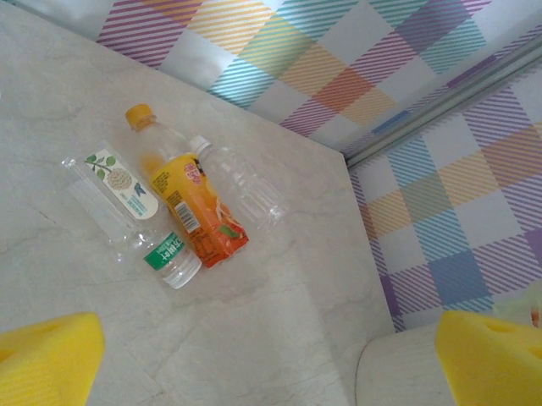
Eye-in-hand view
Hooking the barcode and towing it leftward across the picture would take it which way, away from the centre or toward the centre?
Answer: away from the centre
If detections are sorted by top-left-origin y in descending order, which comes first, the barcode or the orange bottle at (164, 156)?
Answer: the barcode
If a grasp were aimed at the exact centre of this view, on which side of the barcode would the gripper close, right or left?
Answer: right
